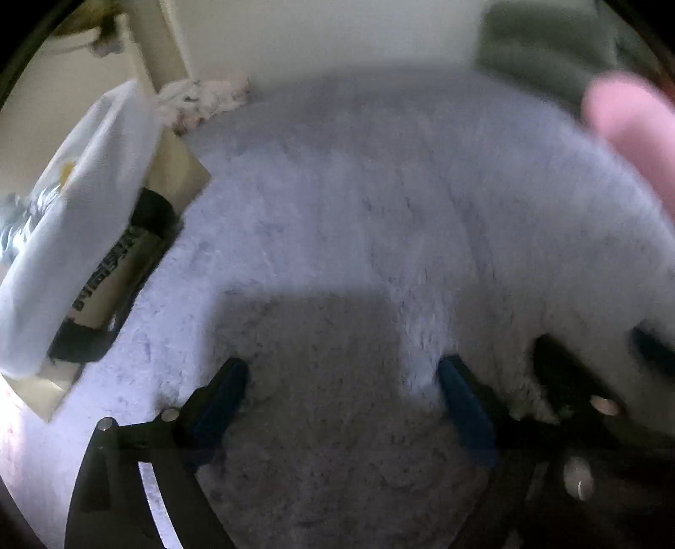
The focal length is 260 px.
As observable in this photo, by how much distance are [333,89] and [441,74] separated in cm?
37.3

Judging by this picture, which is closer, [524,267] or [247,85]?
[524,267]

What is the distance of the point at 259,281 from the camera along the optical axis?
0.420 ft

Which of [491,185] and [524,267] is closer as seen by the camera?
[524,267]

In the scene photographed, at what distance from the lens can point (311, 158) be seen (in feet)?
0.66

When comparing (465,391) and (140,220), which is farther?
(140,220)

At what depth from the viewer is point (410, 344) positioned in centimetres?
9.8

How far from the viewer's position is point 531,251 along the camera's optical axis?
0.11 metres

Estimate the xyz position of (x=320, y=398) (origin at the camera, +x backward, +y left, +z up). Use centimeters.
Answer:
(-9.1, 0.8, -4.1)

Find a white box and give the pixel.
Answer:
(71, 228)

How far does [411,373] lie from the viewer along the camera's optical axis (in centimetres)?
9.1

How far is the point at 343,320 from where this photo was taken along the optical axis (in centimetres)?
10.9

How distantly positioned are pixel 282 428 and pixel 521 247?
144 mm

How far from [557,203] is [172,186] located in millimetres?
302

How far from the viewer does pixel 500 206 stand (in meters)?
0.14

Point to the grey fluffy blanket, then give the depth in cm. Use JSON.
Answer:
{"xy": [379, 202], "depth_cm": 15.0}

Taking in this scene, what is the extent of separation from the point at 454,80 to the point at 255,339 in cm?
70.3

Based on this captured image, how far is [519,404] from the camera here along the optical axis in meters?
0.07

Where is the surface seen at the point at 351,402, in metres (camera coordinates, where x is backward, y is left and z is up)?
(-0.089, -0.004, -0.041)
